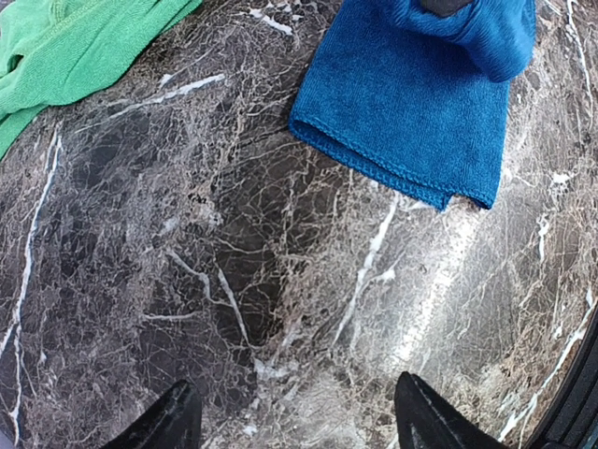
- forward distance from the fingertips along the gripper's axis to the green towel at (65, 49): 12 cm
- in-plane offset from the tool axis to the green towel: Left: 15 cm; up: 13 cm
